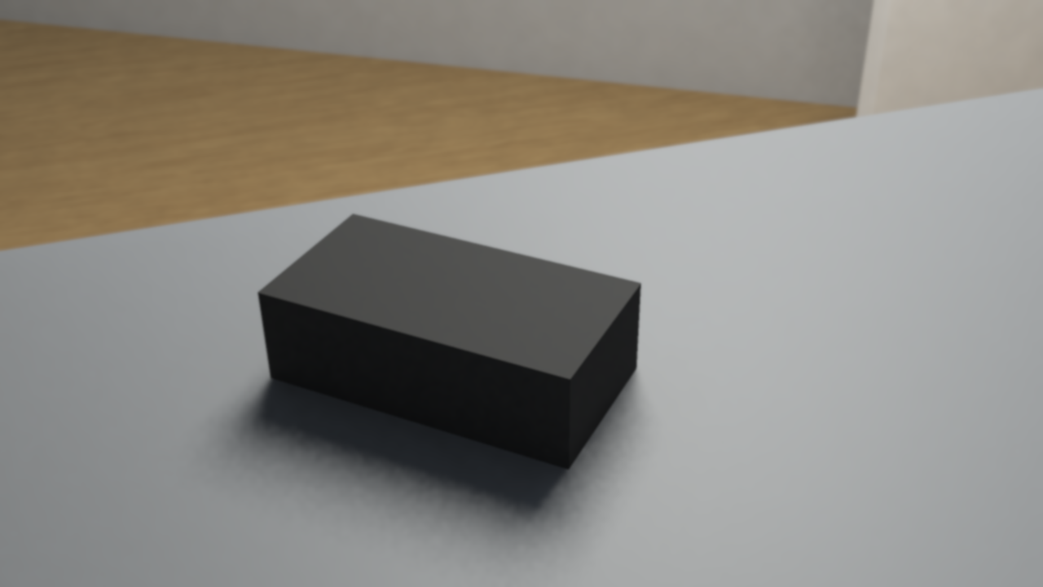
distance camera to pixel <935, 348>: 10.9 in
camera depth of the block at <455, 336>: 9.5 in
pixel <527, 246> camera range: 12.4 in
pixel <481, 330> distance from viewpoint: 9.6 in
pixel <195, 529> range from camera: 9.0 in
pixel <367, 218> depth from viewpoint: 11.1 in
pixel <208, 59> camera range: 113.4 in
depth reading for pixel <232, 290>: 11.8 in
